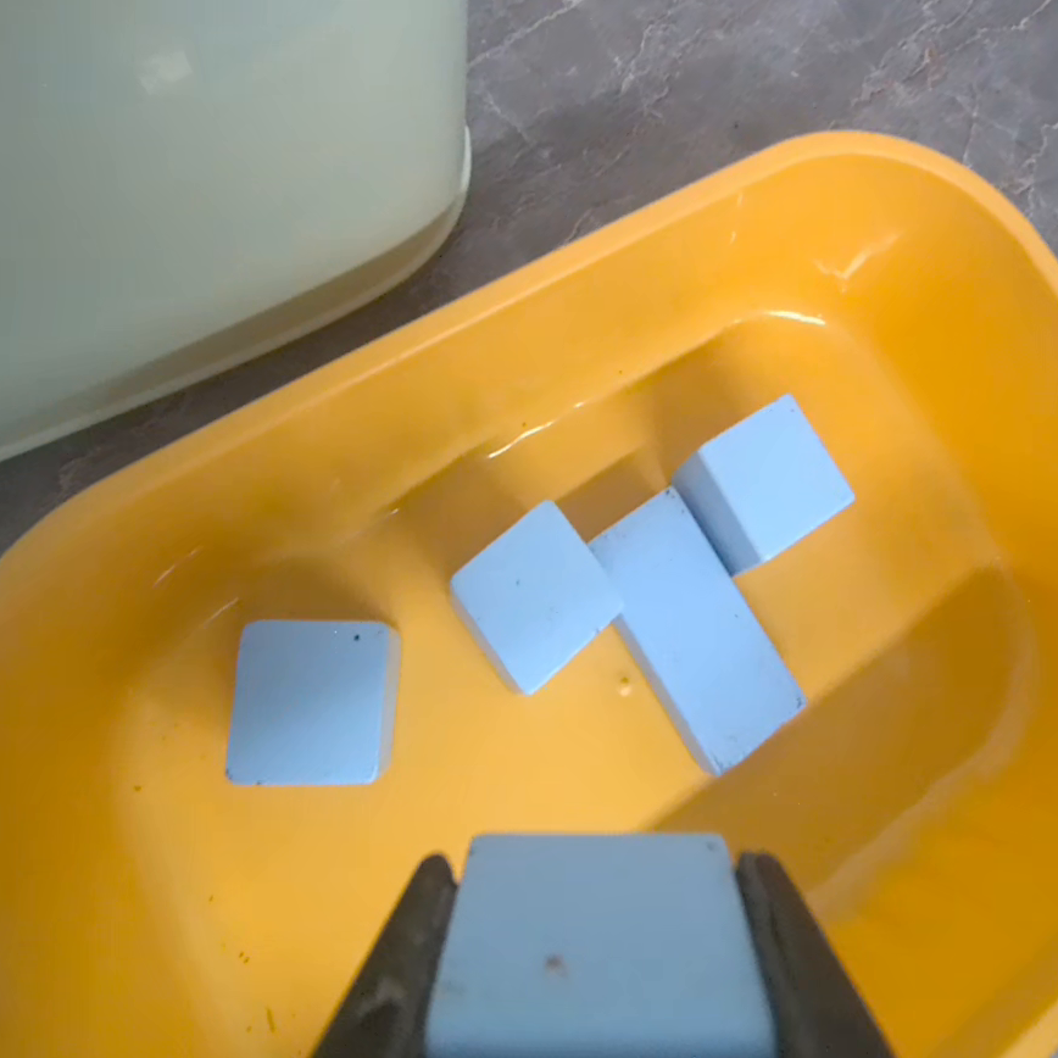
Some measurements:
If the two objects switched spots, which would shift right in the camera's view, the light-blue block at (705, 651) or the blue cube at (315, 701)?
The blue cube.
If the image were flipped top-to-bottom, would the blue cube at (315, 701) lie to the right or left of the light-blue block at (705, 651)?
Left.
